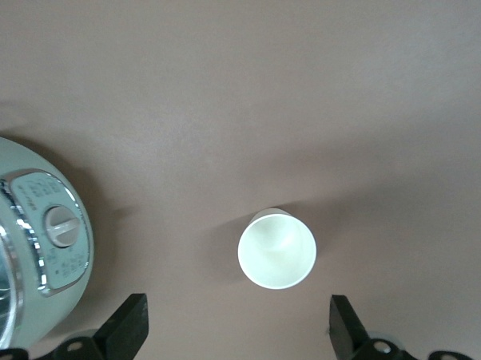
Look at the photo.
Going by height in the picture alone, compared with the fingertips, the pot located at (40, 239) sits higher.
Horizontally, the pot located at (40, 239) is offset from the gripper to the left.
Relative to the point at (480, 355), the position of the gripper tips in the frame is higher.
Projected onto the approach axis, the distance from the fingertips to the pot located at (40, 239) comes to 10.7 cm.
